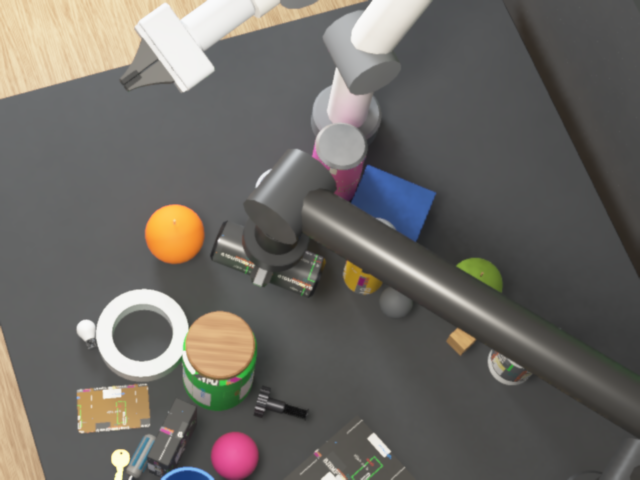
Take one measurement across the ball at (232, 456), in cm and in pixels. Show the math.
True size ≈ 5.5 cm
Opposite edges: (211, 456), (258, 456)
Size in pixels = 258 − 211 = 47 px
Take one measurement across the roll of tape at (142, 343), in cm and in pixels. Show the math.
True size ≈ 11.5 cm
Opposite edges: (142, 290), (142, 381)
Size in pixels = 381 − 290 = 91 px
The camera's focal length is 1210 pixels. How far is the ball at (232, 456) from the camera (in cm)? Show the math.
Depth = focal length × true size ÷ size in pixels = 1210 × 5.5 ÷ 47 = 141.6 cm
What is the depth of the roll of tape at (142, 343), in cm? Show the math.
Depth = focal length × true size ÷ size in pixels = 1210 × 11.5 ÷ 91 = 152.9 cm
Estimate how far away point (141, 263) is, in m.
1.557
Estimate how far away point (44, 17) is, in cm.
242.4
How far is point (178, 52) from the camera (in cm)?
130.8
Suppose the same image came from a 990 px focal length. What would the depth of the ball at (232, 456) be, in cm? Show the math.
Depth = focal length × true size ÷ size in pixels = 990 × 5.5 ÷ 47 = 115.9 cm
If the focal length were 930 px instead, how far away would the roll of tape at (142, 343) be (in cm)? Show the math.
Depth = focal length × true size ÷ size in pixels = 930 × 11.5 ÷ 91 = 117.5 cm
